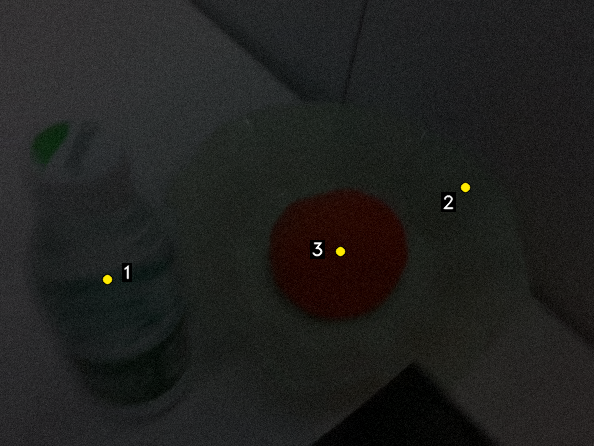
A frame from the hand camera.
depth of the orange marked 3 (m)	0.317
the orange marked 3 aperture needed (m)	0.080
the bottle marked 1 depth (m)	0.220
